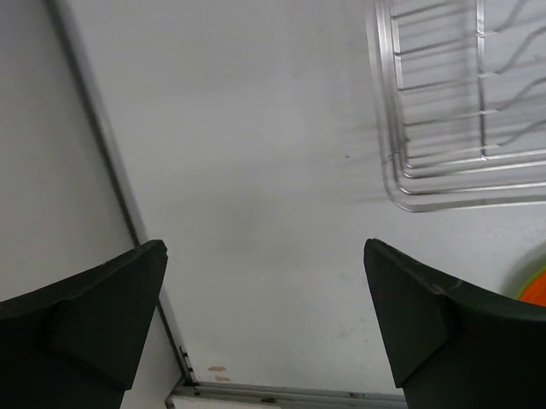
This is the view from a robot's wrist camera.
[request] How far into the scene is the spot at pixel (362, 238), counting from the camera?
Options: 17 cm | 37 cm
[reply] 37 cm
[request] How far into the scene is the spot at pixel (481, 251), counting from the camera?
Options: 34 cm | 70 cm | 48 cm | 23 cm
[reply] 34 cm
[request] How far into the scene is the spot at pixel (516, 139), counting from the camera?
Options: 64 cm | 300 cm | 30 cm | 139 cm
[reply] 30 cm
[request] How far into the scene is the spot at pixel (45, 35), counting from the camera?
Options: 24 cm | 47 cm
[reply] 47 cm
